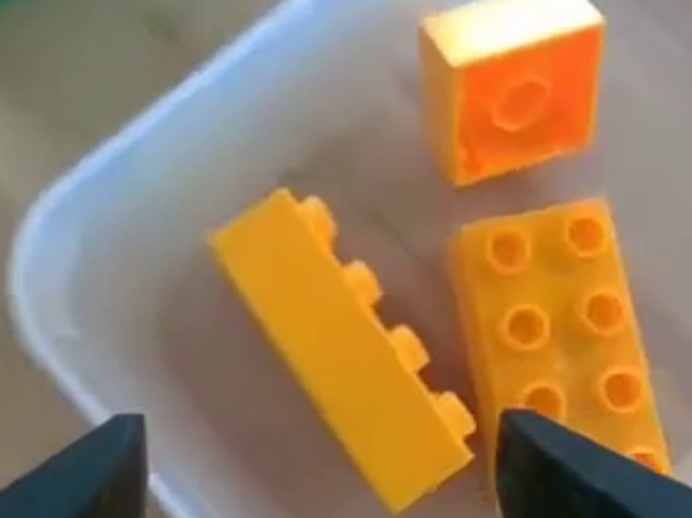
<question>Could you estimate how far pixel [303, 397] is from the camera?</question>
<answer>I'd estimate 0.187 m.</answer>
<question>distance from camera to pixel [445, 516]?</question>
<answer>It's 0.185 m away.</answer>
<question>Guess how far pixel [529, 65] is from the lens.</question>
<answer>Approximately 0.169 m.</answer>
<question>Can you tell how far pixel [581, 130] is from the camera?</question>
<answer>Approximately 0.184 m.</answer>
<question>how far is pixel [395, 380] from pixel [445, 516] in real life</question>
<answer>They're about 0.046 m apart.</answer>
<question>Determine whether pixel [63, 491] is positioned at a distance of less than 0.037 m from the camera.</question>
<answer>No</answer>
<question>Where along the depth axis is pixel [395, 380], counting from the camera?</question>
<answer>About 0.158 m.</answer>
